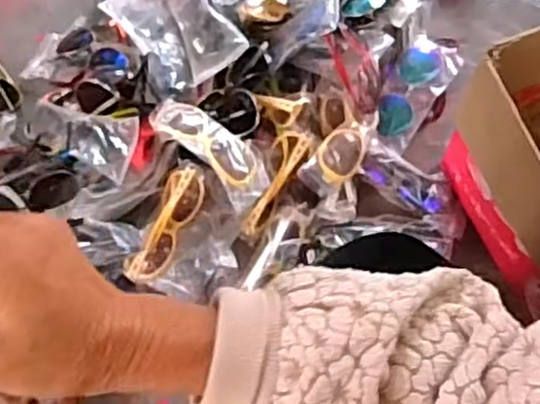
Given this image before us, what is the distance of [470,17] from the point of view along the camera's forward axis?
103.8 cm

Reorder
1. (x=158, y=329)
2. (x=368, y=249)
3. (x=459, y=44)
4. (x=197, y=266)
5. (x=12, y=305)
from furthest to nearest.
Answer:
(x=459, y=44) → (x=197, y=266) → (x=368, y=249) → (x=158, y=329) → (x=12, y=305)

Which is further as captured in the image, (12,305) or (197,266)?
(197,266)

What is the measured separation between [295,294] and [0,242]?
0.136 metres

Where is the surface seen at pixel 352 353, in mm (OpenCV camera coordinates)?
(37, 68, 313)

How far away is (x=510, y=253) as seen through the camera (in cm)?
82.2

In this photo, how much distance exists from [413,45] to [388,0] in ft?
0.283

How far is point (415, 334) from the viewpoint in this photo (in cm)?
34.1

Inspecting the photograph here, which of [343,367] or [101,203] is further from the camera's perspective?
[101,203]

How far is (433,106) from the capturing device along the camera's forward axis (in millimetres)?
948

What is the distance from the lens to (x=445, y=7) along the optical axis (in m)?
1.065

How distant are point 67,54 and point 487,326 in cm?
81.4

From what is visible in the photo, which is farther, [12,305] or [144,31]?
[144,31]

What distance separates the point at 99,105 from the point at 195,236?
8.55 inches

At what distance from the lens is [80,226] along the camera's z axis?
2.805 feet

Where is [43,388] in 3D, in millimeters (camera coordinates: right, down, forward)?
(-96, 79, 303)

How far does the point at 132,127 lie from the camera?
2.850 feet

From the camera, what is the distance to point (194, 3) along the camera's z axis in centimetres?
94.5

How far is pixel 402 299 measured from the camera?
13.11 inches

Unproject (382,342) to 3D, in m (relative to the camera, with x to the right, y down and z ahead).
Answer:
(0.051, 0.064, 0.317)

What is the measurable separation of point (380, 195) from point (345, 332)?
0.620 m

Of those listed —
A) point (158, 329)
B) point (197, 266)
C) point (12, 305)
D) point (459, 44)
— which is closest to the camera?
point (12, 305)

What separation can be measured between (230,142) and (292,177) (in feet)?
0.291
